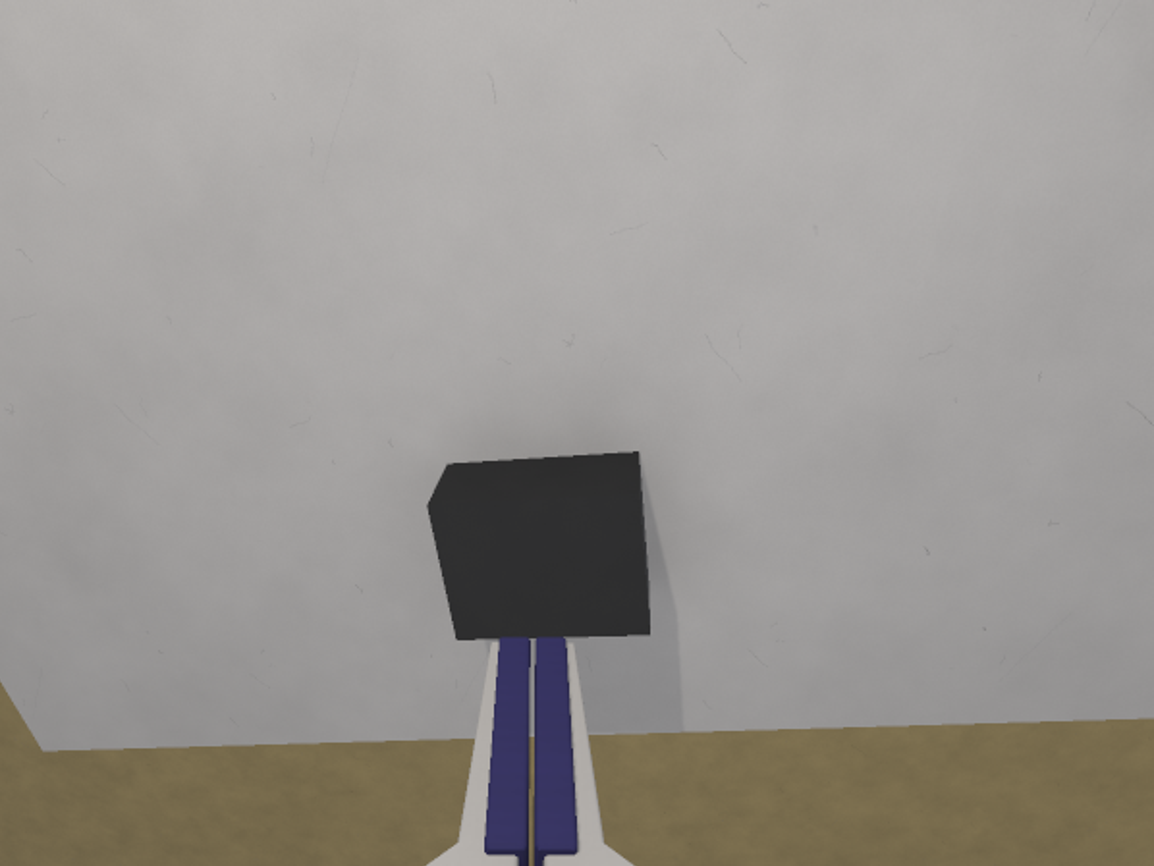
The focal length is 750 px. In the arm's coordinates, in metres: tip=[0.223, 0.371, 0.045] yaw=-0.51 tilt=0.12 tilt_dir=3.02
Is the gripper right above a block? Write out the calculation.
Block: pixel (543, 546)
Going straight down, the gripper lands at: (580, 407)
Offset right in the image ≈ -0.009 m
Offset up in the image ≈ -0.037 m
Image right, in the arm's axes = (cos(yaw), sin(yaw)) = (cos(-0.51), sin(-0.51)) = (0.873, -0.488)
Image up, in the arm's axes = (-sin(yaw), cos(yaw)) = (0.488, 0.873)
Move = offset right × image right + offset up × image up = -0.009 × (0.873, -0.488) + (-0.037) × (0.488, 0.873) = (-0.026, -0.028) m
Goal = tip + move = (0.223, 0.371) + (-0.026, -0.028) = (0.197, 0.343) m
Length of the move = √((-0.026)² + (-0.028)²) = 0.038 m
Lined up (within 0.02 m)? 0.038 ≥ 0.02, so no
